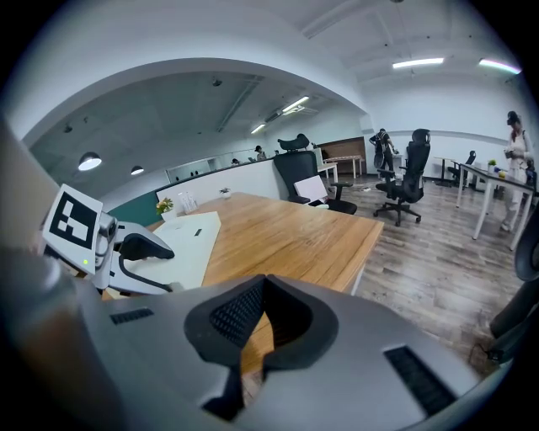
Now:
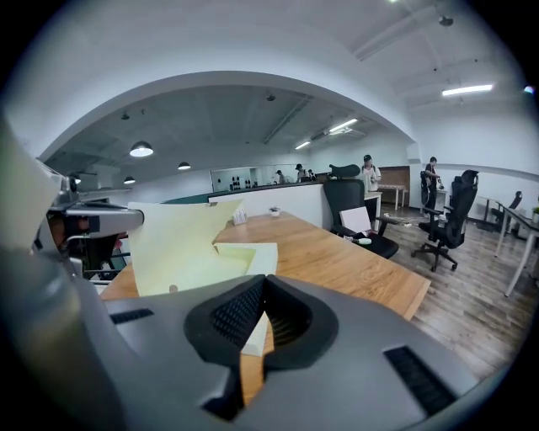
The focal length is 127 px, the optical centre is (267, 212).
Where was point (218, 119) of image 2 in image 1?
[166, 113]
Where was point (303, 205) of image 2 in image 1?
[256, 183]
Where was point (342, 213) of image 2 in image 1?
[296, 184]
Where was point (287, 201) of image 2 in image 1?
[238, 181]
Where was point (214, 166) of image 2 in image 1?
[169, 164]
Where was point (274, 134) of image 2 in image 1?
[227, 120]
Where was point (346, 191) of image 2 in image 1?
[298, 163]
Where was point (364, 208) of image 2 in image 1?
[318, 176]
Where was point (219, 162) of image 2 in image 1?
[173, 158]
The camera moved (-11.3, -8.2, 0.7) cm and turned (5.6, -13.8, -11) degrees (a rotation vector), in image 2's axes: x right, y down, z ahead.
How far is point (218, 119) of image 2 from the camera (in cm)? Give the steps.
Match in image 1: (166, 113)
Lens distortion: too large to triangulate
Depth ~ 363.8 cm
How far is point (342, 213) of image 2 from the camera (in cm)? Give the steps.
Match in image 1: (296, 184)
Lens distortion: too large to triangulate
Depth ~ 110.1 cm
